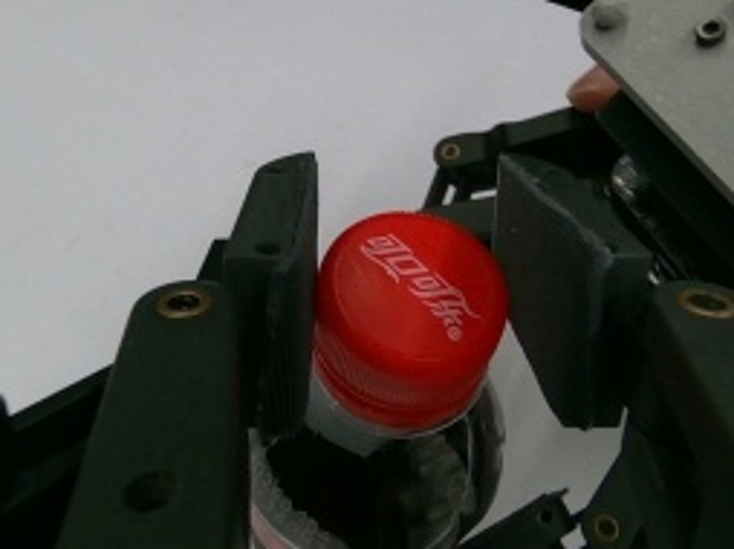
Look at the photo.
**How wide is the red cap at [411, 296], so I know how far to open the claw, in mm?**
27mm

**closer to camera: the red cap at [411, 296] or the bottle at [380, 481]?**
The red cap is closer to the camera.

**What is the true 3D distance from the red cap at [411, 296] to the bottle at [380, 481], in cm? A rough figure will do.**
It's about 6cm.

